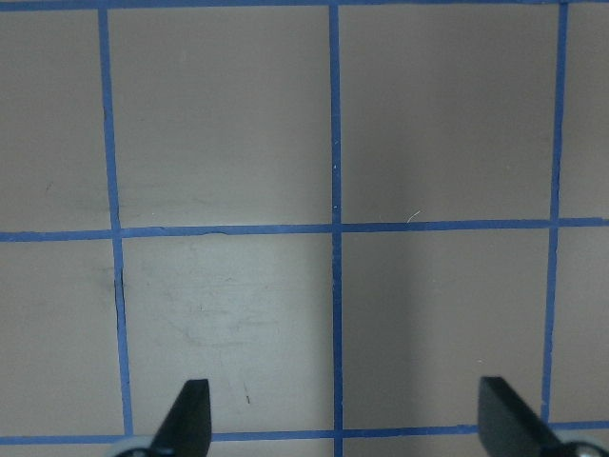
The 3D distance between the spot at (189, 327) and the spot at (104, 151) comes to 8.3in.
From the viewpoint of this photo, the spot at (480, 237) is 19.2in away.
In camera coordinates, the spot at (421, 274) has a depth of 19.3in.
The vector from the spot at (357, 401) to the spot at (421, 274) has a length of 6.4in.
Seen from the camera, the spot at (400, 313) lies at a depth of 19.5in.
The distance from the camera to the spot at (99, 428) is 19.8in.
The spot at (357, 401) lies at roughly 19.9in from the camera.
